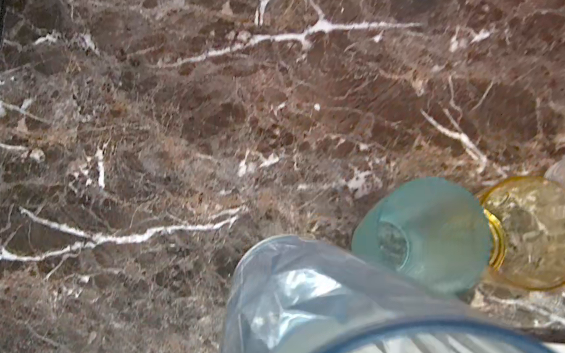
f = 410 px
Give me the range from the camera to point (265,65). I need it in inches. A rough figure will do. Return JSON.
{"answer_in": 18}
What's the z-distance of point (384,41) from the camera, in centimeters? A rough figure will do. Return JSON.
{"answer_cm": 48}
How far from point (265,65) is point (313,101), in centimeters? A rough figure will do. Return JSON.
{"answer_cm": 6}
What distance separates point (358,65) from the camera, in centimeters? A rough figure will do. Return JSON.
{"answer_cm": 47}
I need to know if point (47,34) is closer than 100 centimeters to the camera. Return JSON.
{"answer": true}
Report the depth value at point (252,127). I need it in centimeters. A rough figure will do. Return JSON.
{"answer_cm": 44}
